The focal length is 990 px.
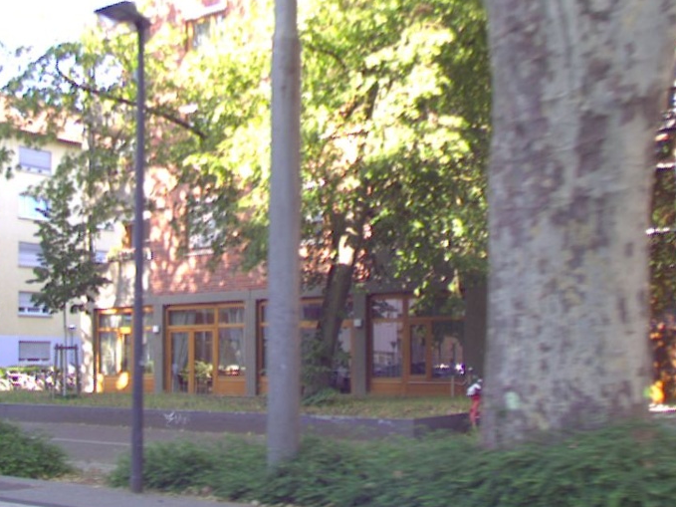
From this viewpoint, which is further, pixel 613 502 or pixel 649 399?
pixel 649 399

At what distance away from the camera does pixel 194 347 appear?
106 ft

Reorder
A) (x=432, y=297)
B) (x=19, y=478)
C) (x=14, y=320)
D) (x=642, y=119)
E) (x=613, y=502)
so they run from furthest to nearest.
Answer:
(x=14, y=320) → (x=432, y=297) → (x=19, y=478) → (x=642, y=119) → (x=613, y=502)

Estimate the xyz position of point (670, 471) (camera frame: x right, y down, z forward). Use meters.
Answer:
(2.15, 1.40, 6.71)

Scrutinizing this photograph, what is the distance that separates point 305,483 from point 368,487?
73 centimetres

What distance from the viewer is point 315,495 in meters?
8.15

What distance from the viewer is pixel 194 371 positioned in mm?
32081

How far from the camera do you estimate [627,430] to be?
7122 millimetres

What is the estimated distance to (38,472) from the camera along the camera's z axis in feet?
39.2

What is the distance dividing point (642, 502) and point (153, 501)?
436 cm

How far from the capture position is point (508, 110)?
7227 millimetres

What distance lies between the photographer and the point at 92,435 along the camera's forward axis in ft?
64.3

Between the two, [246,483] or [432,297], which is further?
[432,297]

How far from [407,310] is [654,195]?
20759 mm

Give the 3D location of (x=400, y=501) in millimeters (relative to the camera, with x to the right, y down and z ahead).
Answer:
(462, 1830, 7511)

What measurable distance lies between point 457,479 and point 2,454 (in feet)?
22.5

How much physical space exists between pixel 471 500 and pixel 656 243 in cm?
215

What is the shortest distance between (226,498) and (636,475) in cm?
373

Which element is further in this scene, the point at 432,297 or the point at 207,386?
the point at 207,386

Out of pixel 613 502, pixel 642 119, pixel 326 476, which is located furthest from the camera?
pixel 326 476

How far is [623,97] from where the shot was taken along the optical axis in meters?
7.03

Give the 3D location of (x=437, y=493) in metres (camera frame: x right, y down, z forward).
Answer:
(0.71, 1.68, 7.19)

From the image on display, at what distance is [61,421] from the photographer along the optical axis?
2136 cm
